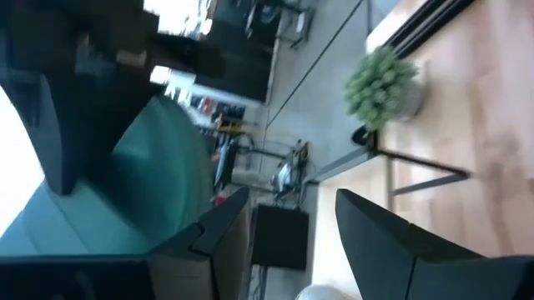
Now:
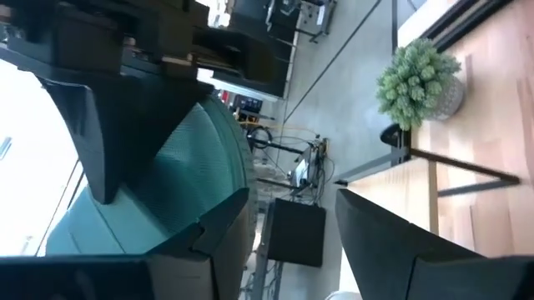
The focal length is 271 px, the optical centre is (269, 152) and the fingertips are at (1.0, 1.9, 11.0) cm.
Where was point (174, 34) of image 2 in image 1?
[126, 31]
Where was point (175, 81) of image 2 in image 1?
[129, 76]
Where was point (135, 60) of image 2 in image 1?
[91, 59]
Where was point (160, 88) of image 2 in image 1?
[116, 84]
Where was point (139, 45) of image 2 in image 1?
[93, 41]
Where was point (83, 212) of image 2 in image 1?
[40, 207]
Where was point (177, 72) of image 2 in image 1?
[131, 70]
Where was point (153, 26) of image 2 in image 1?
[105, 24]
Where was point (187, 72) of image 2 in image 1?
[140, 70]
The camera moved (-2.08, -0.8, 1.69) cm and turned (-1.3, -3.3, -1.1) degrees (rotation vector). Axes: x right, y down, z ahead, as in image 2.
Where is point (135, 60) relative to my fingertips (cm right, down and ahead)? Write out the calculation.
Match in image 1: (91, 59)
Lens distortion: small
With the camera's turn undone = (91, 59) rotated by (1.3, 3.3, 1.1) degrees = (113, 52)
Shift in x = 113 - 135 = -22 px
Pixels from centre = 113 - 269 = -156 px
Depth = (focal length · move right - pixels from centre · move ahead) / shift = (271 · (-2.08) - (-156) · 1.69) / (-22) = (-563.68 - (-263.64)) / (-22) = -300.04 / (-22) = 13.6 cm
Right of the camera = (x - centre x) · depth / focal length = (135 - 269) · 13.6 / 271 = -6.7 cm
Down from the camera = (y - centre y) · depth / focal length = (60 - 152) · 13.6 / 271 = -4.6 cm
From the fingertips = (right, down, depth) - fingertips = (-6.7, -4.6, 13.6) - (1.0, 1.9, 11.0) = (-7.7, -6.5, 2.6) cm
If I closed now, would that point be between the fingertips? no
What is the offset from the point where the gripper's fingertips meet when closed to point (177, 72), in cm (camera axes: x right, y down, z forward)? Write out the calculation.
Match in image 1: (131, 70)
Lens distortion: small
With the camera's turn undone = (131, 70) rotated by (1.3, 3.3, 1.1) degrees = (151, 63)
Shift in x = 151 - 177 = -26 px
Pixels from centre = 151 - 269 = -118 px
Depth = (focal length · move right - pixels from centre · move ahead) / shift = (271 · (-2.08) - (-118) · 1.69) / (-26) = (-563.68 - (-199.42)) / (-26) = -364.26 / (-26) = 14.0 cm
Right of the camera = (x - centre x) · depth / focal length = (177 - 269) · 14.0 / 271 = -4.8 cm
Down from the camera = (y - centre y) · depth / focal length = (72 - 152) · 14.0 / 271 = -4.1 cm
From the fingertips = (right, down, depth) - fingertips = (-4.8, -4.1, 14.0) - (1.0, 1.9, 11.0) = (-5.8, -6.0, 3.0) cm
If I closed now, would that point be between the fingertips? no
